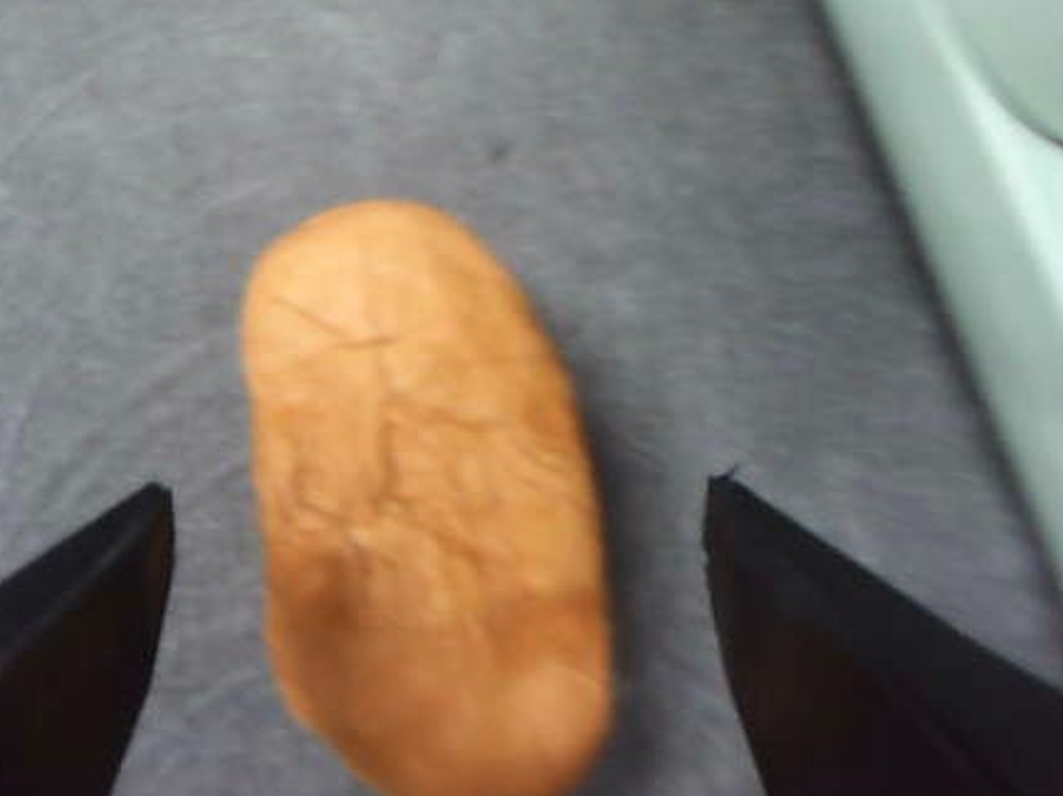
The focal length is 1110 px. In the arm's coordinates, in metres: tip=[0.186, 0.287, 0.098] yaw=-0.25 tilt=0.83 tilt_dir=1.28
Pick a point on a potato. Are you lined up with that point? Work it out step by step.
Potato: at (423, 505)
Going straight down, the gripper lands at: (434, 560)
Error right in the picture ≈ -0.002 m
Error up in the picture ≈ 0.007 m
Picture right, in the arm's axes = (cos(yaw), sin(yaw)) = (cos(-0.25), sin(-0.25)) = (0.969, -0.247)
Picture up, in the arm's axes = (-sin(yaw), cos(yaw)) = (0.247, 0.969)
Move = error right × picture right + error up × picture up = -0.002 × (0.969, -0.247) + 0.007 × (0.247, 0.969) = (0.000, 0.007) m
Target = tip + move = (0.186, 0.287) + (0.000, 0.007) = (0.186, 0.294) m
Distance to move = √(0.000² + 0.007²) = 0.007 m
Lined up (within 0.02 m)? 0.007 < 0.02, so yes
